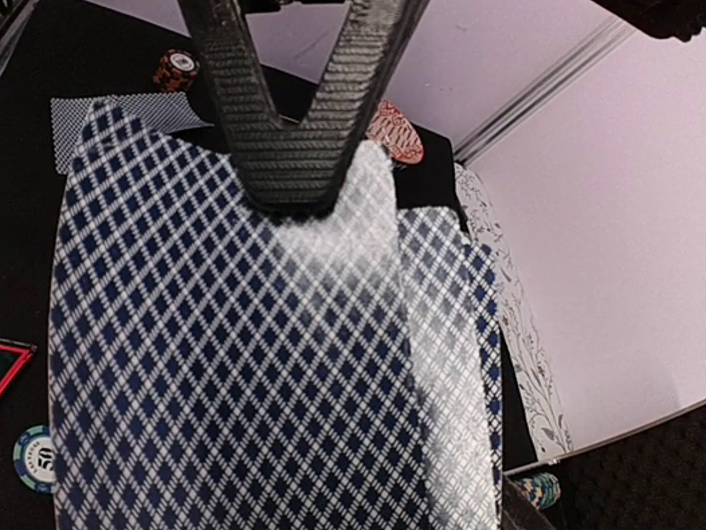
- Report the depth value at pixel (526, 344). (Unit: millimetres) Leave out the unit.
= 600
- Less than 490 mm from the camera: is that where pixel (446, 93) is?
= No.
- How distant is pixel (446, 93) from pixel (489, 106) (millimetres)? Leave out the unit.
= 89
